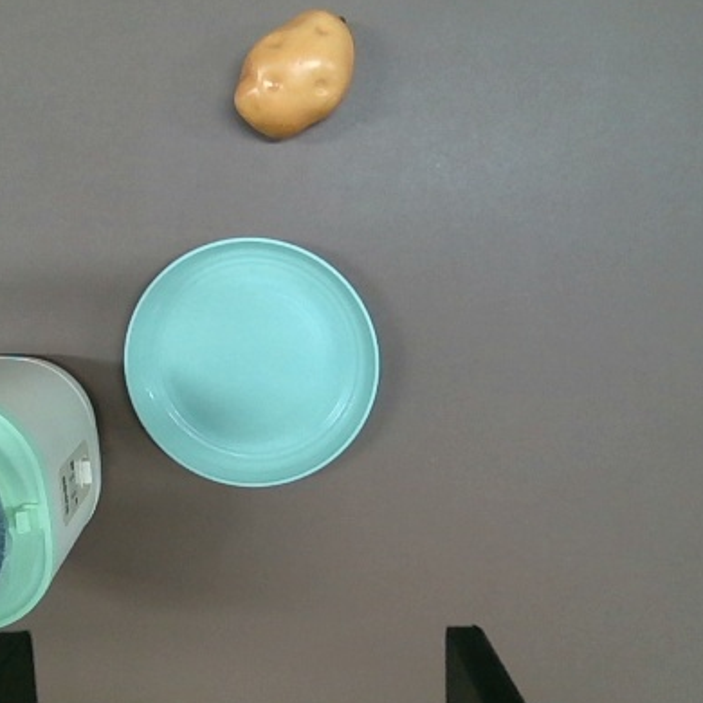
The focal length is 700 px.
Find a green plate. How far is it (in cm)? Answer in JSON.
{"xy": [253, 346], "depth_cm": 55.9}
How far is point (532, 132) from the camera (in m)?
0.52
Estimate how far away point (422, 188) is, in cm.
53.1
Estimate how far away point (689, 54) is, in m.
0.50
